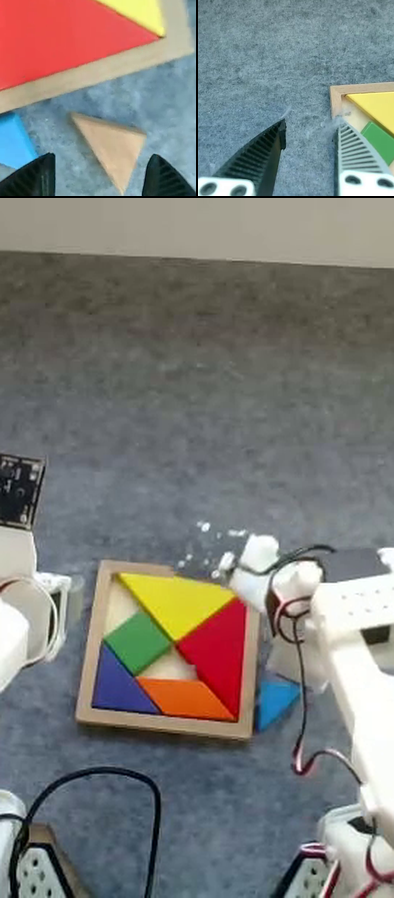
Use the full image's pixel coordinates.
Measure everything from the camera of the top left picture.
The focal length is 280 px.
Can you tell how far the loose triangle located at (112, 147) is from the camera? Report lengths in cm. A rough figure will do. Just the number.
13
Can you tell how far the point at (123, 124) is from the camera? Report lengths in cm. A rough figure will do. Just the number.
14
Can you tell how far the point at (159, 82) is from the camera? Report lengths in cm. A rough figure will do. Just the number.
13
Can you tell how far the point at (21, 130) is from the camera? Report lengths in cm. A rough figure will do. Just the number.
12
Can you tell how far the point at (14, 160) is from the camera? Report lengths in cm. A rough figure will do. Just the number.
12
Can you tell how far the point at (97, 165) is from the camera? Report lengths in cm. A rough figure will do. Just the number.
14
